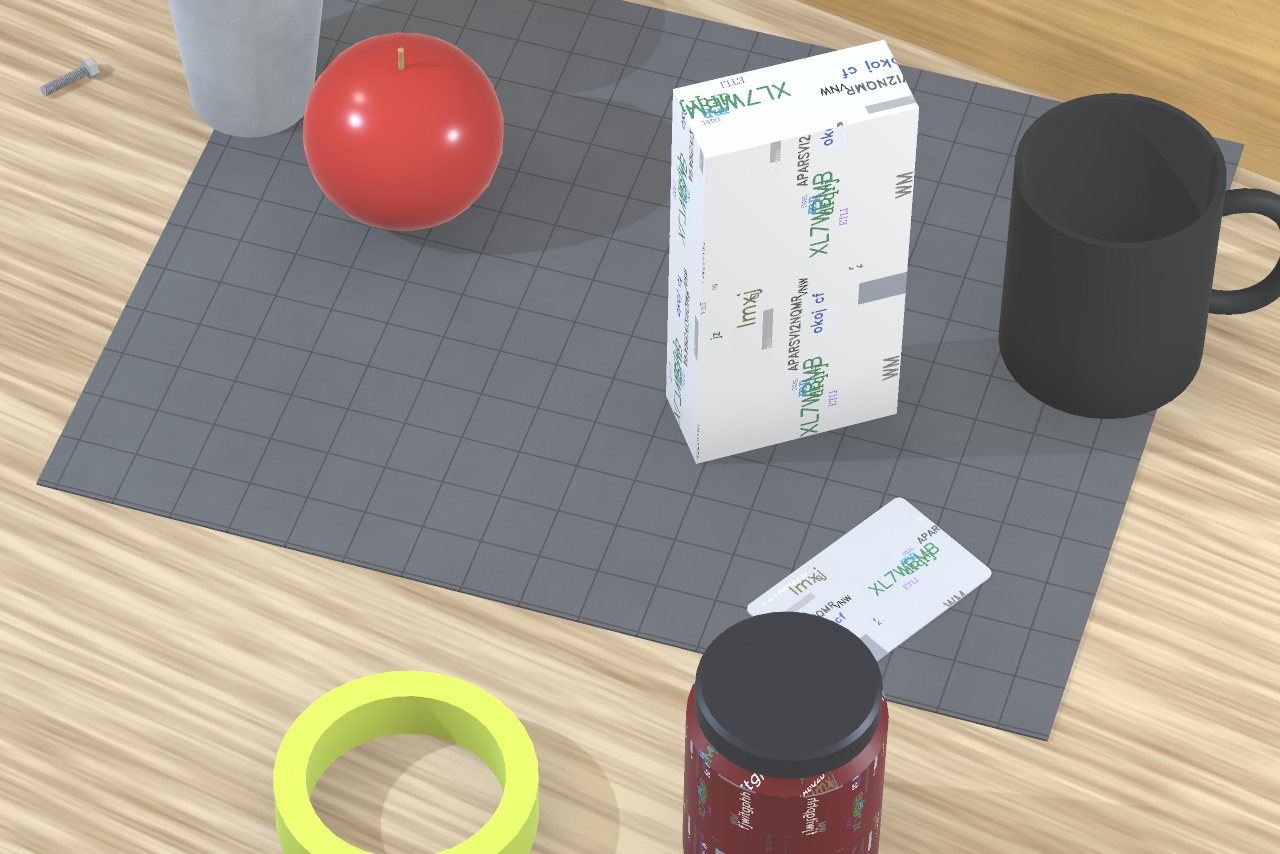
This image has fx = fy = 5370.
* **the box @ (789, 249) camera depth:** 208 centimeters.
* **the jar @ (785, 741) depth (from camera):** 195 centimeters.
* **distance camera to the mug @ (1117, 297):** 213 centimeters.
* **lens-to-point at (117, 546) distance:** 214 centimeters.
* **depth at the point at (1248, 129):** 268 centimeters.
